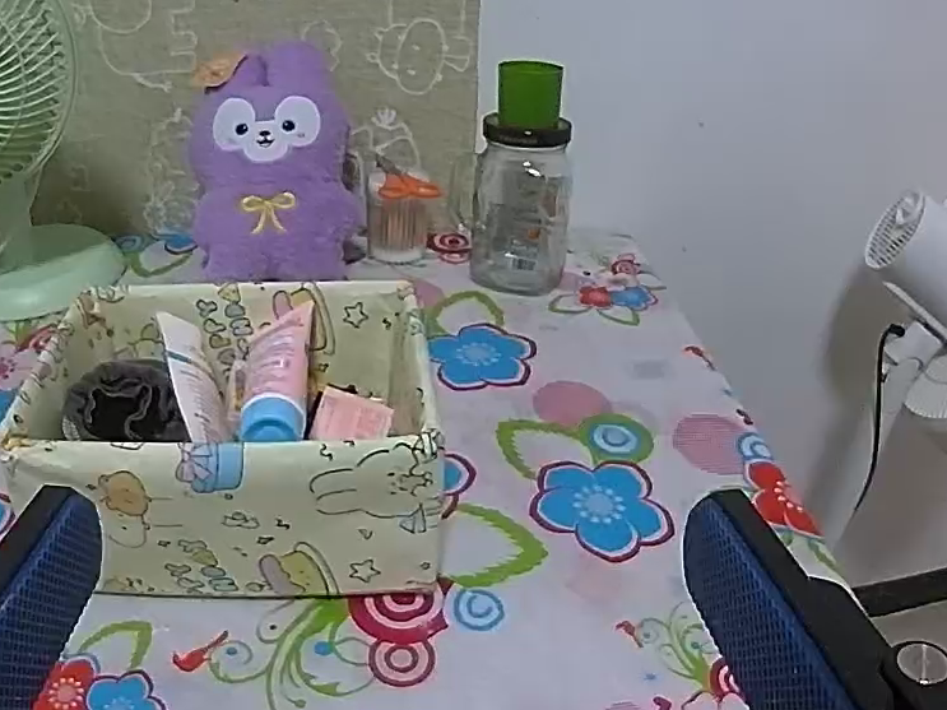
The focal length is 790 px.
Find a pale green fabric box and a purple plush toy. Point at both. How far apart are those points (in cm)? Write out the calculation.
Pale green fabric box: pixel (258, 521), depth ≈ 32.4 cm
Purple plush toy: pixel (279, 210), depth ≈ 63.0 cm
Difference across the image ≈ 16.4 cm
Depth difference = 63.0 - 32.4 = 30.6 cm
Total distance = √(difference across the image² + depth difference²) = √(16.4² + 30.6²) = 34.7 cm
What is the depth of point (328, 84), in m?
0.680
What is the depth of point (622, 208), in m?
0.775
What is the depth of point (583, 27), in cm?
69.9
